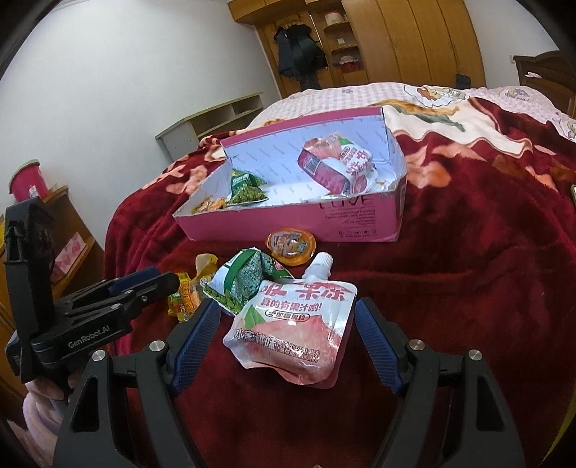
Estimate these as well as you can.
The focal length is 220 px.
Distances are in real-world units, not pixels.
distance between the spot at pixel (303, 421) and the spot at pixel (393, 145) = 28.6 cm
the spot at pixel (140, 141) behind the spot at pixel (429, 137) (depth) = 98.1 cm
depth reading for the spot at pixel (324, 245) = 20.3 cm
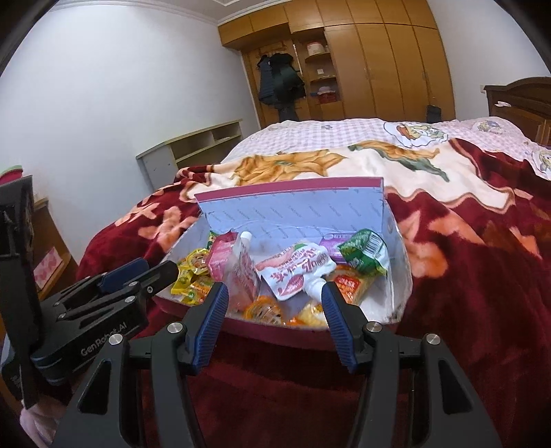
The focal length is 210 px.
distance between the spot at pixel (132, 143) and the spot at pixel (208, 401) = 178.5 cm
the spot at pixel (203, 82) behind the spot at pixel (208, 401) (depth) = 182.7 cm
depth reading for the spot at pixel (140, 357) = 5.9 cm
